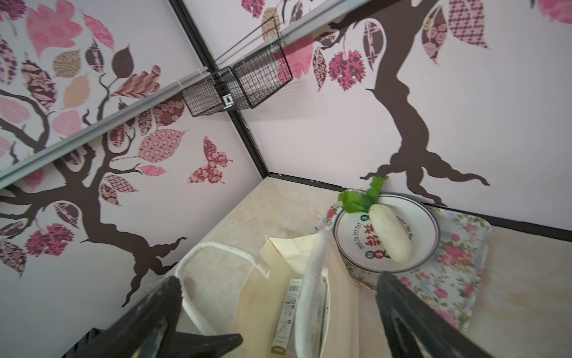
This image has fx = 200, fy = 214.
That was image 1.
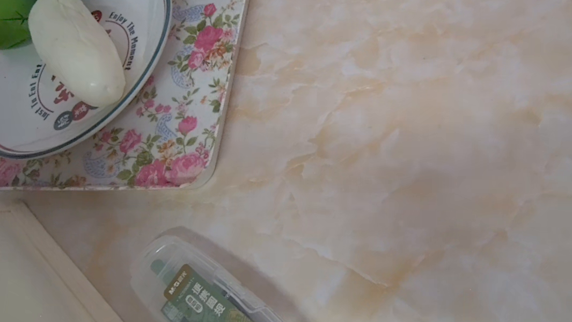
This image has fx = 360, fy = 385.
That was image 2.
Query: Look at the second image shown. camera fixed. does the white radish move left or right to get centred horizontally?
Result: right
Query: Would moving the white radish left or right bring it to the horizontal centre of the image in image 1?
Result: left
